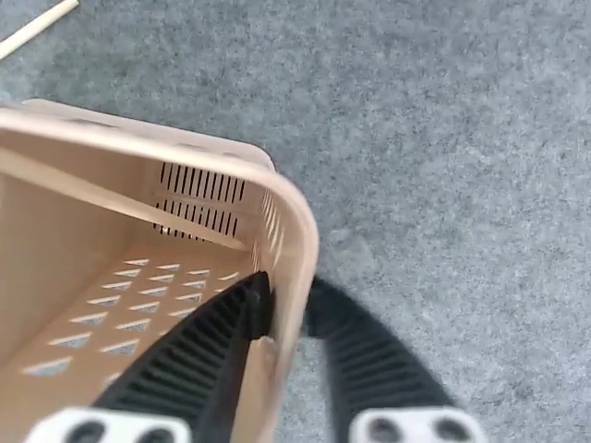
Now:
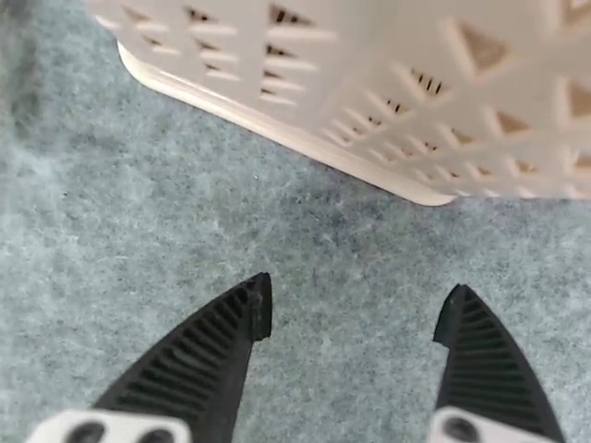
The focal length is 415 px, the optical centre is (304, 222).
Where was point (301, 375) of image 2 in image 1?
hidden
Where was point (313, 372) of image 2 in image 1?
hidden
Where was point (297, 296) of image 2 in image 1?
hidden
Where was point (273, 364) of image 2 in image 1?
hidden
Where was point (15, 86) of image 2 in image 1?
out of view
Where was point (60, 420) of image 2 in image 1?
on the gripper
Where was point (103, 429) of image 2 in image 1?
on the gripper
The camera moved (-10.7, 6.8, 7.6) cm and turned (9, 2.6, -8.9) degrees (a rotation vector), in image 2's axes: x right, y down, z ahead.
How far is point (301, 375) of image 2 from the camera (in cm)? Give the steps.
Match in image 1: hidden, so can't triangulate
Depth by eye ≈ 16.4 cm
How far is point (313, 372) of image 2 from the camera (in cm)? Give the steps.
Match in image 1: hidden, so can't triangulate
Depth by eye ≈ 16.4 cm
